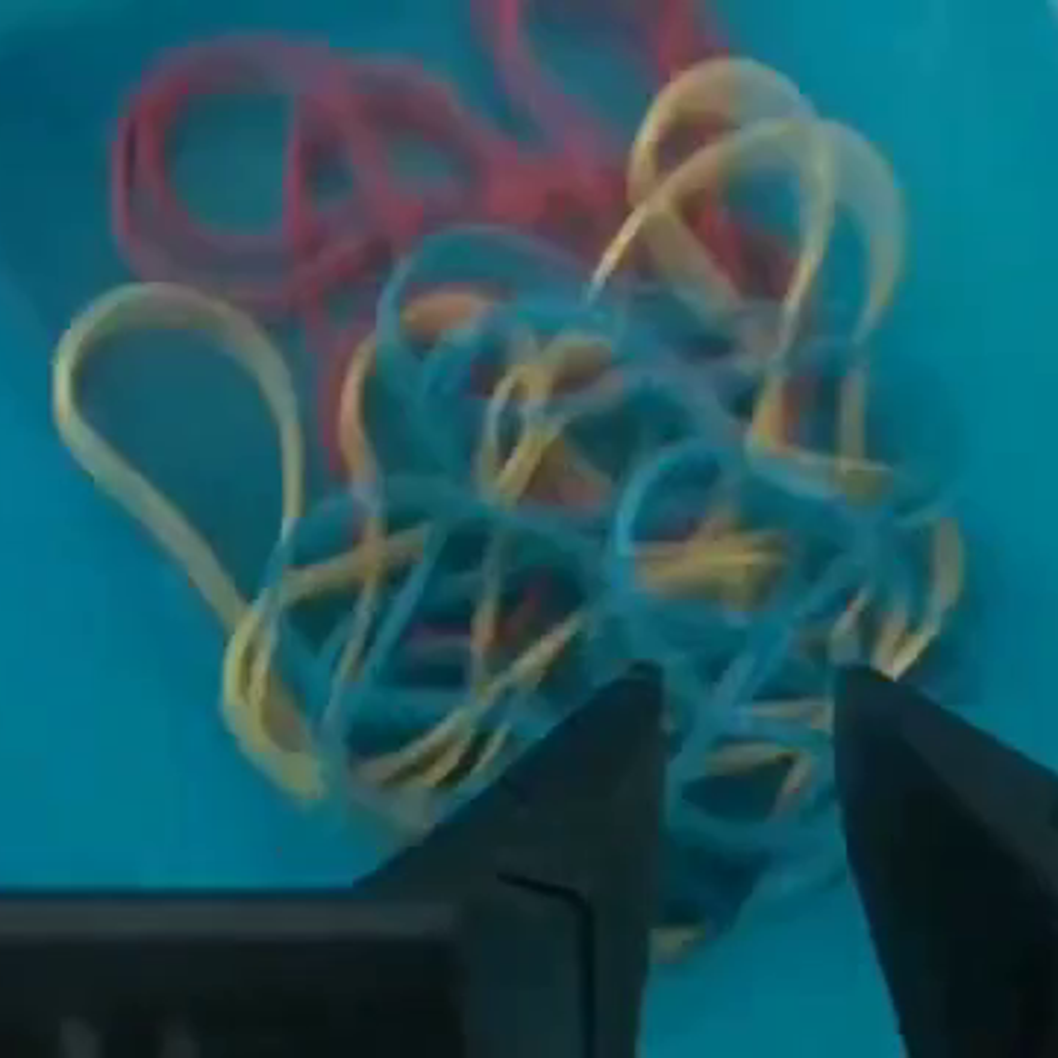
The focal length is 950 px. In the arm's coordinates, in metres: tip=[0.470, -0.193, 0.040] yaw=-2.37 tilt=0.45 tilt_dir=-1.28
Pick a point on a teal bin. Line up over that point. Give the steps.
Teal bin: pixel (1, 621)
Going straight down, the gripper lands at: (675, 665)
Gap right in the picture ≈ -0.097 m
Gap up in the picture ≈ 0.006 m
Picture right, in the arm's axes = (cos(yaw), sin(yaw)) = (cos(-2.37), sin(-2.37)) = (-0.717, -0.697)
Picture up, in the arm's axes = (-sin(yaw), cos(yaw)) = (0.697, -0.717)
Move = gap right * picture right + gap up * picture up = -0.097 * (-0.717, -0.697) + 0.006 * (0.697, -0.717) = (0.074, 0.063) m
Goal = tip + move = (0.470, -0.193) + (0.074, 0.063) = (0.544, -0.130) m
Distance to move = sqrt(0.074^2 + 0.063^2) = 0.097 m
Lined up before the move (within 0.02 m)? 0.097 >= 0.02, so no
